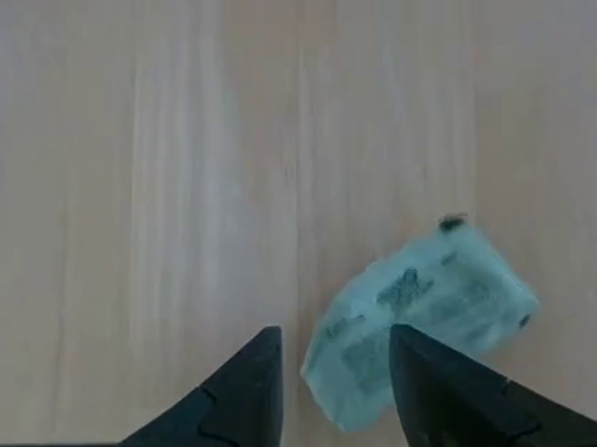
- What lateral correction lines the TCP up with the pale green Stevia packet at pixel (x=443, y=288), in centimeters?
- right by 2.8 centimeters
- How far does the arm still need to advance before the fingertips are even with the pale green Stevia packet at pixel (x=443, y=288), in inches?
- 0.3 inches
